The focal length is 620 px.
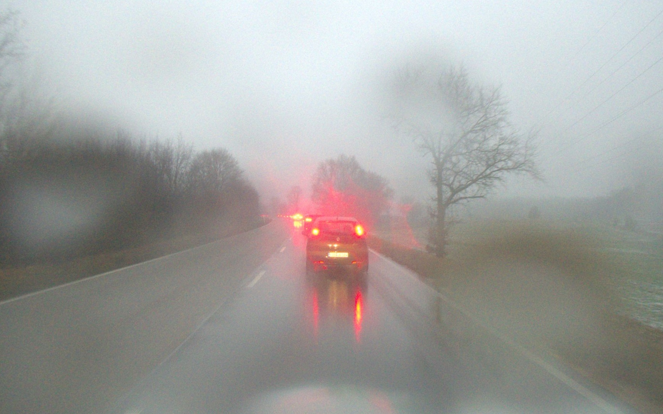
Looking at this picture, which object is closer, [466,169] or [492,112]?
[466,169]

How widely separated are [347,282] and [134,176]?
25055 millimetres

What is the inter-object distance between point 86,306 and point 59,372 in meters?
4.33

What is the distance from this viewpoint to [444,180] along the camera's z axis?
31.7m

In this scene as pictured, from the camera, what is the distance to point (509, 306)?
34.0 ft

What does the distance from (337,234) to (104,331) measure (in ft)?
26.5

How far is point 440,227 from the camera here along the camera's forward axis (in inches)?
1262

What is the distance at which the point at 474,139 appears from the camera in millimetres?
29494

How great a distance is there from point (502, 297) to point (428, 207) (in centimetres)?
2161

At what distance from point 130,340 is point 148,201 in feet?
103

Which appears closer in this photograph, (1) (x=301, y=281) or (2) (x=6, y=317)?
(2) (x=6, y=317)

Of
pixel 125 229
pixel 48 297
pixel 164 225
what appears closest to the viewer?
pixel 48 297

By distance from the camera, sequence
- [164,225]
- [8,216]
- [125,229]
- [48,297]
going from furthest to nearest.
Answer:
[164,225] > [125,229] > [8,216] > [48,297]

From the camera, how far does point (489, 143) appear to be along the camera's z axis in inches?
1196

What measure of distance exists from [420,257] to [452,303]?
9717mm

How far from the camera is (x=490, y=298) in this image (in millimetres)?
11204

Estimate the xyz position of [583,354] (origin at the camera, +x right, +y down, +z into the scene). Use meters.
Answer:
(2.83, 1.57, 6.93)

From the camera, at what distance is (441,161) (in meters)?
31.5

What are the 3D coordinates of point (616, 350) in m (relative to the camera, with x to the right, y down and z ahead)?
(3.24, 1.56, 7.00)

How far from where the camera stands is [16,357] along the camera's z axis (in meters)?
6.70

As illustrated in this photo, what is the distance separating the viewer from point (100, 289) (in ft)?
40.2

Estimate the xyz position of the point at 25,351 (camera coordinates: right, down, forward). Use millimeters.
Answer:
(-3401, 1534, 6901)

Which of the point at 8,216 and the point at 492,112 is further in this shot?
the point at 492,112
